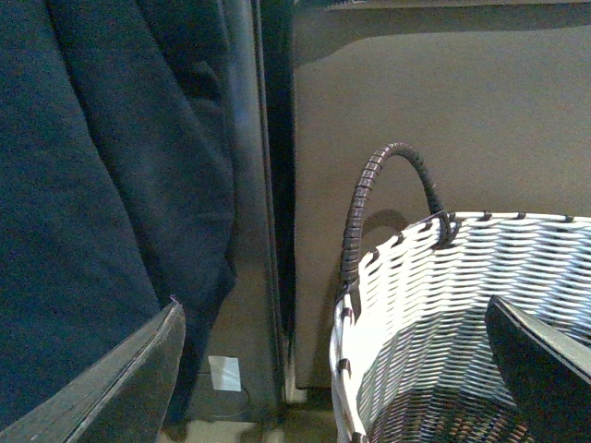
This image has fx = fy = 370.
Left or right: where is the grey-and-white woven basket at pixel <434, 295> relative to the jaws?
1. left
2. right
2.
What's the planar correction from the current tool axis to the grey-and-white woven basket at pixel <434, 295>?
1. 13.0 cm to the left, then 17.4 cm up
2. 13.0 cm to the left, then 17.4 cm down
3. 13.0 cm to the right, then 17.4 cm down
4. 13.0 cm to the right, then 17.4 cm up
3.
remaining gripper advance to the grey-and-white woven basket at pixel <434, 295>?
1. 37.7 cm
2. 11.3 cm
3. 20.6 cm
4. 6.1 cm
3.
